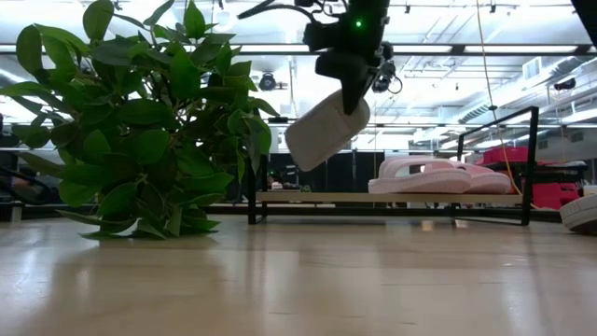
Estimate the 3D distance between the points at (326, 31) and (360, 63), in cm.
8.8
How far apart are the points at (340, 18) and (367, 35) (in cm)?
4.6
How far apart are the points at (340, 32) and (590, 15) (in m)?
0.32
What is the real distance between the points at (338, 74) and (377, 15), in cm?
10.0
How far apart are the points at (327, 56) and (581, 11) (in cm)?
34.4
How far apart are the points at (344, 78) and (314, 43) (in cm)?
8.9
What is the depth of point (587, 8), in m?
0.40
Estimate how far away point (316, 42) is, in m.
0.43
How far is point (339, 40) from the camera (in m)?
0.43
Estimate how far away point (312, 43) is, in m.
0.44
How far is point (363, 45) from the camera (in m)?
0.42
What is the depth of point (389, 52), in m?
0.49
